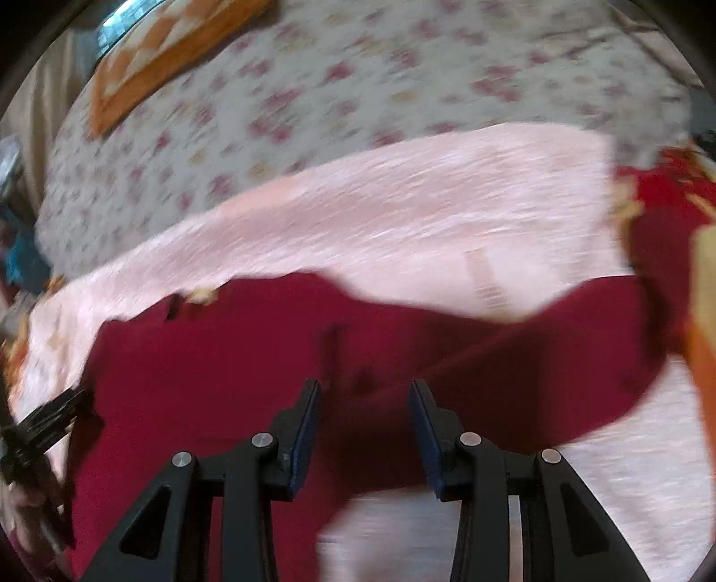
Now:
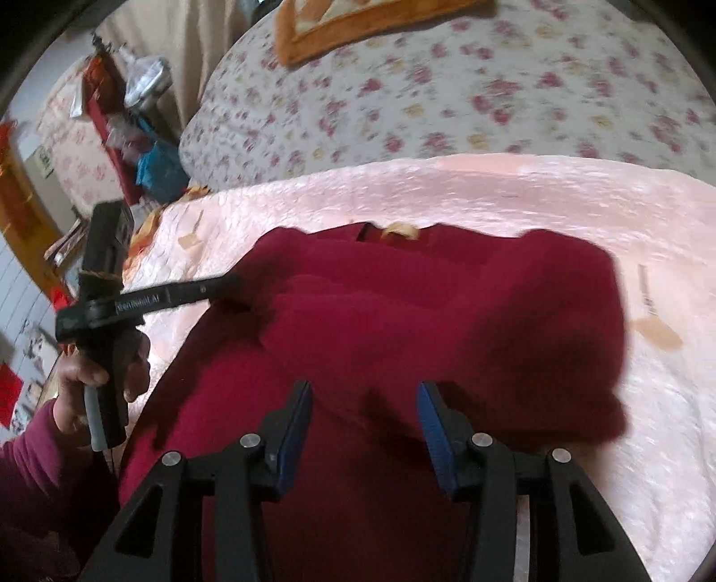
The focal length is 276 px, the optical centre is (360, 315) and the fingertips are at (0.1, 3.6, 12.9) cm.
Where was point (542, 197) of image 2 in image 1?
[328, 213]
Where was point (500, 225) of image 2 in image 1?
[289, 260]
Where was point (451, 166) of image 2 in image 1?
[229, 212]
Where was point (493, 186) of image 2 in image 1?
[272, 220]
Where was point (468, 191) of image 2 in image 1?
[253, 232]
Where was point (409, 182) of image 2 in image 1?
[198, 241]
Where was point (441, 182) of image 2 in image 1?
[224, 233]
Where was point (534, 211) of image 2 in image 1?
[323, 231]
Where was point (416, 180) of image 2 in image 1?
[203, 237]
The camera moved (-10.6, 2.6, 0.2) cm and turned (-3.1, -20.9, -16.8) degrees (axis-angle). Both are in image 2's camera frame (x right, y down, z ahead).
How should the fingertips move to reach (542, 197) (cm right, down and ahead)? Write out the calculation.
Same point in image 1: (328, 213)
Lens distortion: too large to triangulate
Depth ≈ 22.0 cm
Right of the camera ≈ 18.9 cm
Down from the camera ≈ -12.3 cm
From the fingertips = (right, down, depth) − fingertips = (18.9, -12.3, 22.0) − (0.1, 3.6, 12.9) = (18.8, -15.9, 9.1) cm
Between the fingers? no
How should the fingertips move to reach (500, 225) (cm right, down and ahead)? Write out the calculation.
Same point in image 1: (289, 260)
Lens distortion: too large to triangulate
Depth ≈ 26.6 cm
Right of the camera ≈ 15.5 cm
Down from the camera ≈ -10.0 cm
From the fingertips = (right, down, depth) − fingertips = (15.5, -10.0, 26.6) − (0.1, 3.6, 12.9) = (15.4, -13.6, 13.7) cm
Between the fingers? no
